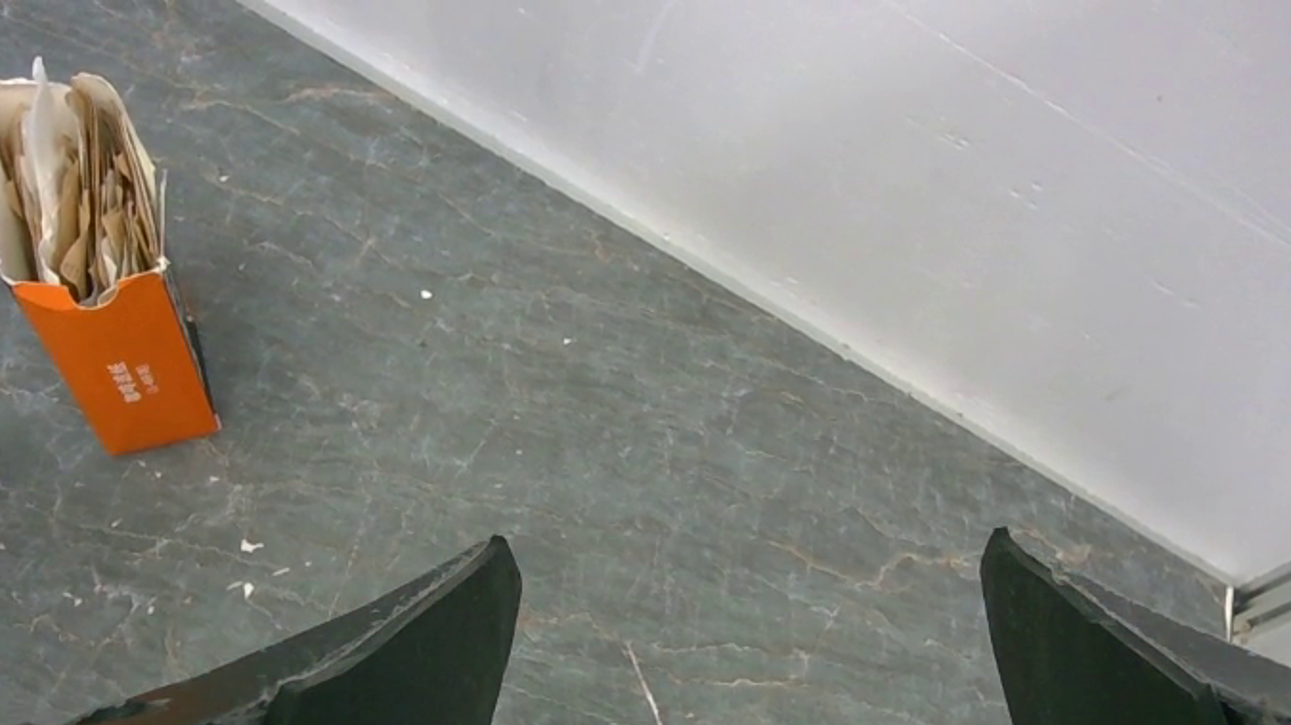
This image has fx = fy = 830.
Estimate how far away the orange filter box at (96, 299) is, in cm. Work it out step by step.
True size ≈ 18.4 cm
Edges: (41, 73), (134, 450)
Size in the image = sqrt((134 - 41)^2 + (450 - 73)^2) = 388 px
Distance from the camera = focal length * true size / size in the image = 830 * 18.4 / 388 = 39.4 cm
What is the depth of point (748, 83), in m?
0.556
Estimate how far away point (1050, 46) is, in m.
0.468
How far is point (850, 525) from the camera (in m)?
0.571
